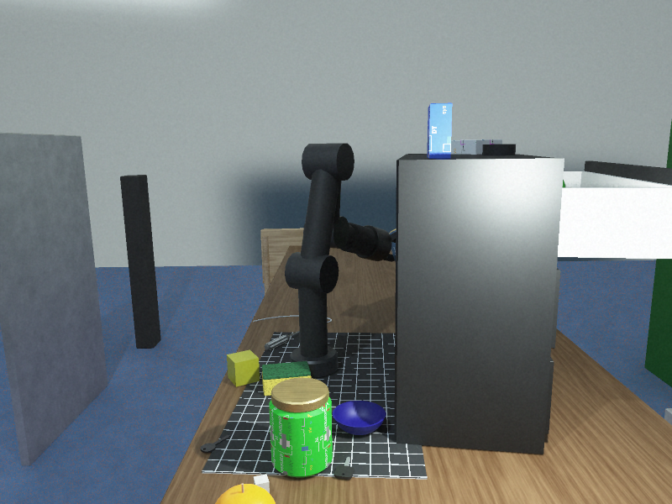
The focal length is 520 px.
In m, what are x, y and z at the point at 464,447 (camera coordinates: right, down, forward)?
(0.189, 0.286, 0.767)

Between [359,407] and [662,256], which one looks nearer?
[662,256]

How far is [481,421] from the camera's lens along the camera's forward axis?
75.5 cm

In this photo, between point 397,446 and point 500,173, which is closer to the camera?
point 500,173

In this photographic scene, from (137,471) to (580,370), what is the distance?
1.71m

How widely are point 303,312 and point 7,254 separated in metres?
1.50

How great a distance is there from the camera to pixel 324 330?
3.336ft

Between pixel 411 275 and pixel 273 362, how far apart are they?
46.8cm

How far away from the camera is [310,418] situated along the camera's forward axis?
685 millimetres

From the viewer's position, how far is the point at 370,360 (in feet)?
3.56

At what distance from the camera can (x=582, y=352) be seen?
111.8cm

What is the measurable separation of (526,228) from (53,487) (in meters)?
2.01

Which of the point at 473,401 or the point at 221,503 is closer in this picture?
the point at 221,503

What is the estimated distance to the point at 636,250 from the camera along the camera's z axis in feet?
2.30

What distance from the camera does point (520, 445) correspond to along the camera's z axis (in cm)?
75.3

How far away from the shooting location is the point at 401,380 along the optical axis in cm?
76.2

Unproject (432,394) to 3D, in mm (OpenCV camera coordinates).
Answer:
(139, 206, 759)
